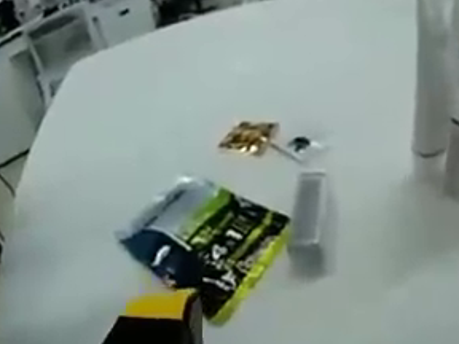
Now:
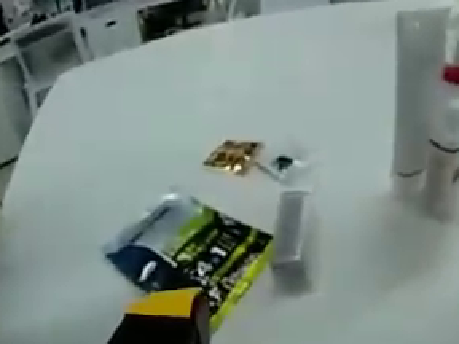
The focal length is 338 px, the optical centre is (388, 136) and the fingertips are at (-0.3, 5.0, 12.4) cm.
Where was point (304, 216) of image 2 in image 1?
[322, 198]
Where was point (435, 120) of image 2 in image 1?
[457, 99]
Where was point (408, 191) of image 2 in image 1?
[429, 172]
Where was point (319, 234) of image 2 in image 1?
[337, 216]
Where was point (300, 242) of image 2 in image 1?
[318, 225]
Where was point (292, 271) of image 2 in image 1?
[309, 254]
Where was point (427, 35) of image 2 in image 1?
[447, 15]
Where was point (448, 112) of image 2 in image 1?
out of view
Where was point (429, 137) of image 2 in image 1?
[451, 117]
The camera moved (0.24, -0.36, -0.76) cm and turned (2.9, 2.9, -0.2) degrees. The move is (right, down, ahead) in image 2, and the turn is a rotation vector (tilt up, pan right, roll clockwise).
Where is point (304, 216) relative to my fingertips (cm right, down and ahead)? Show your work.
Match in image 1: (322, 198)
Lens distortion: small
Corrected for the turn = (322, 198) rotated by (-2.9, -2.9, 0.2) degrees = (303, 216)
Shift in x = 303 - 304 = -1 px, too small to triangulate
Depth by eye: about 28.2 cm
Right of the camera: about -7.3 cm
Down from the camera: about 6.9 cm
Offset = (right, down, depth) - fingertips = (-7.3, 6.9, 28.2) - (-0.3, 5.0, 12.4) = (-7.0, 1.9, 15.8) cm
Between the fingers? no
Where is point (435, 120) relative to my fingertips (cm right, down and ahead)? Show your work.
Match in image 1: (457, 99)
Lens distortion: small
Corrected for the turn = (457, 99) rotated by (-2.9, -2.9, 0.2) degrees = (439, 117)
Shift in x = 439 - 435 = 4 px, too small to triangulate
Depth by eye: about 28.9 cm
Right of the camera = (x - centre x) * depth / focal length = (435 - 388) * 28.9 / 338 = 4.0 cm
Down from the camera = (y - centre y) * depth / focal length = (120 - 136) * 28.9 / 338 = -1.4 cm
Offset = (right, down, depth) - fingertips = (4.0, -1.4, 28.9) - (-0.3, 5.0, 12.4) = (4.3, -6.4, 16.5) cm
Between the fingers? no
